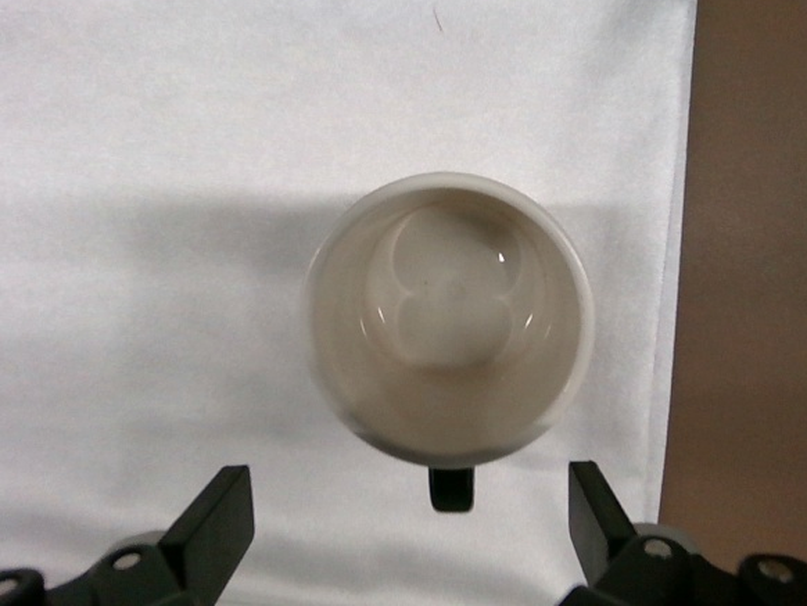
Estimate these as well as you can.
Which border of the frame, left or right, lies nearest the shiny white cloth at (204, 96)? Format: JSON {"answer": "left"}
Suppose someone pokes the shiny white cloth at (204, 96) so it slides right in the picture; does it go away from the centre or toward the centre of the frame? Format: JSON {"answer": "toward the centre"}
